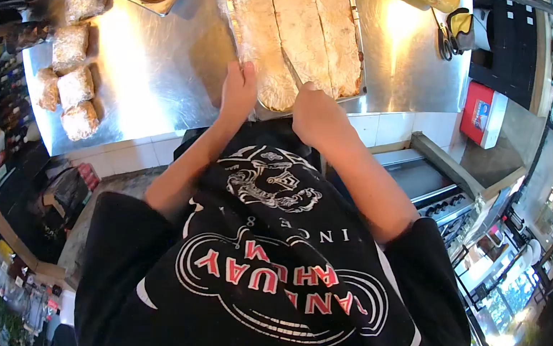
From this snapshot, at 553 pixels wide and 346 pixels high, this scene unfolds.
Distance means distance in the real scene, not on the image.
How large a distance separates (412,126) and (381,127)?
0.40 meters

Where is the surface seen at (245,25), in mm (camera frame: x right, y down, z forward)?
(-56, -274, 345)

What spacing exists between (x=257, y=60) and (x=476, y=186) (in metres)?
1.61

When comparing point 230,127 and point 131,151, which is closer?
point 230,127

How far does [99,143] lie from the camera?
0.47m

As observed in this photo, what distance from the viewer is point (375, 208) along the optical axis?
0.27 metres

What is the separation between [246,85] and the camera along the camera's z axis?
0.36 m

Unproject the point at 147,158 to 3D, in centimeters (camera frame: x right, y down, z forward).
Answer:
(-87.9, -9.1, 132.2)

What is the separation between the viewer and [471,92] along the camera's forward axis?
4.642 ft

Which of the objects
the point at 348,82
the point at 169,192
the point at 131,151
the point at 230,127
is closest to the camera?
the point at 169,192

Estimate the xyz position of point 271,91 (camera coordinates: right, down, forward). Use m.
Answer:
(-0.010, -0.168, 0.439)

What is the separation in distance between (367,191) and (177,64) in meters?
0.47

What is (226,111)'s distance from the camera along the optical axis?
0.36 metres

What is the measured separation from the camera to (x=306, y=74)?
1.407 feet

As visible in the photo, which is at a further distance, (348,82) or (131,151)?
(131,151)

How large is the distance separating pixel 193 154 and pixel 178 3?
1.142 ft

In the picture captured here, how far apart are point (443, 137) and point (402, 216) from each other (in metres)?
2.14

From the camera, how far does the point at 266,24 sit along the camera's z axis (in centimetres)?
35.9

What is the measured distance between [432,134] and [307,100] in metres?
2.04

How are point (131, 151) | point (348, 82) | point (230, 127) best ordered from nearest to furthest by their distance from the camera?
1. point (230, 127)
2. point (348, 82)
3. point (131, 151)

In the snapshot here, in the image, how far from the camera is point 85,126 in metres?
0.38

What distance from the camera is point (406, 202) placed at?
27.0 cm
